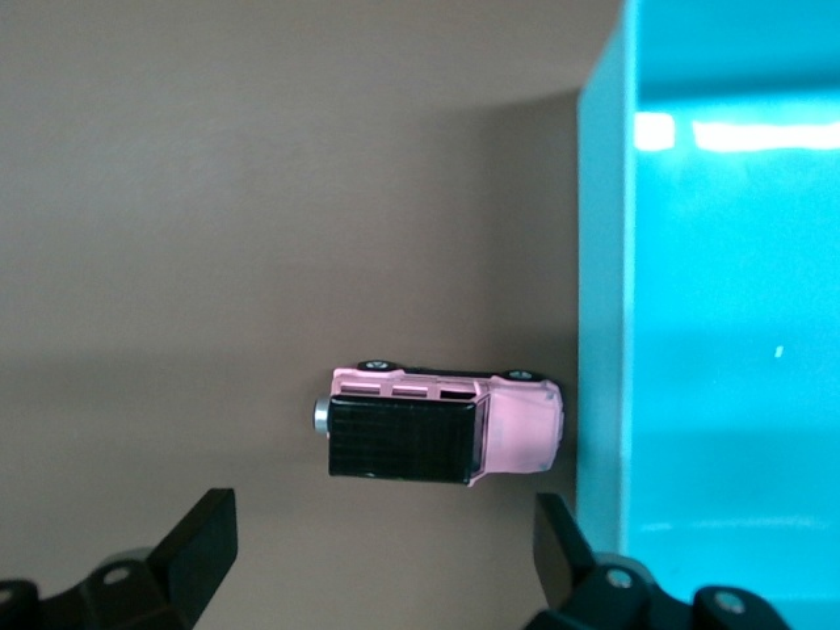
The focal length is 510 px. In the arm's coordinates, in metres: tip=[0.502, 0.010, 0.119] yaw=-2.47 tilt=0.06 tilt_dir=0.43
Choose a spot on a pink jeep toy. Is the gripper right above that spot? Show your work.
Pink jeep toy: pixel (395, 423)
Going straight down, the gripper lands at: (404, 437)
Offset right in the picture ≈ -0.004 m
Offset up in the picture ≈ 0.006 m
Picture right, in the arm's axes = (cos(yaw), sin(yaw)) = (cos(-2.47), sin(-2.47)) = (-0.783, -0.622)
Picture up, in the arm's axes = (-sin(yaw), cos(yaw)) = (0.622, -0.783)
Move = offset right × picture right + offset up × picture up = -0.004 × (-0.783, -0.622) + 0.006 × (0.622, -0.783) = (0.007, -0.002) m
Target = tip + move = (0.502, 0.010) + (0.007, -0.002) = (0.509, 0.008) m
Distance to move = √(0.007² + (-0.002)²) = 0.007 m
Lined up (within 0.02 m)? 0.007 < 0.02, so yes
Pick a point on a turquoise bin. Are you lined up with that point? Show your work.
Turquoise bin: pixel (710, 112)
Going straight down, the gripper lands at: (404, 437)
Offset right in the picture ≈ 0.147 m
Offset up in the picture ≈ 0.146 m
Picture right, in the arm's axes = (cos(yaw), sin(yaw)) = (cos(-2.47), sin(-2.47)) = (-0.783, -0.622)
Picture up, in the arm's axes = (-sin(yaw), cos(yaw)) = (0.622, -0.783)
Move = offset right × picture right + offset up × picture up = 0.147 × (-0.783, -0.622) + 0.146 × (0.622, -0.783) = (-0.024, -0.206) m
Target = tip + move = (0.502, 0.010) + (-0.024, -0.206) = (0.478, -0.196) m
Distance to move = √((-0.024)² + (-0.206)²) = 0.207 m
Lined up (within 0.02 m)? 0.207 ≥ 0.02, so no
